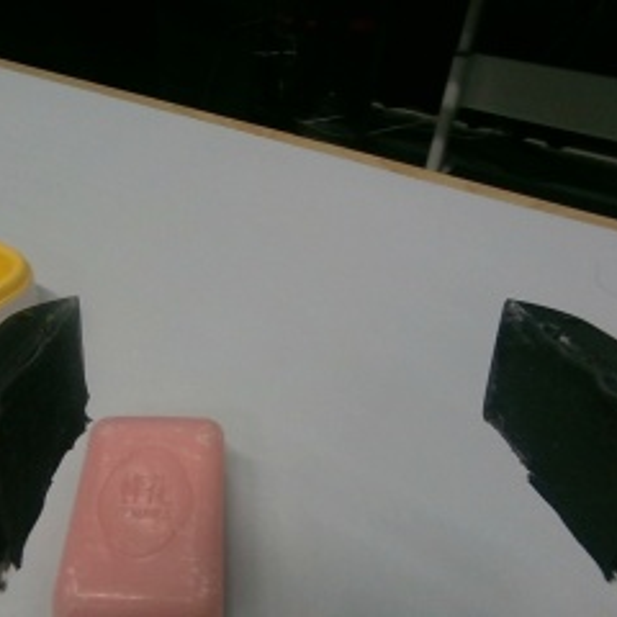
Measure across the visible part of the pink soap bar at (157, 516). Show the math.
Physical size ≈ 5.1 cm
Opposite edges: (73, 516), (224, 516)
Apparent size = 224 - 73 = 151 px
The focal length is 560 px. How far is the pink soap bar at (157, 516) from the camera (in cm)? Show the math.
Depth = focal length · physical size / apparent size = 560 · 5.1 / 151 = 18.9 cm
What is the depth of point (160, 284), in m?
0.33
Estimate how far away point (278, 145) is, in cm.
48.7
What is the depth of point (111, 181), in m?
0.43
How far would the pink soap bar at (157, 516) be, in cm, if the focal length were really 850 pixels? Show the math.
Depth = focal length · physical size / apparent size = 850 · 5.1 / 151 = 28.7 cm
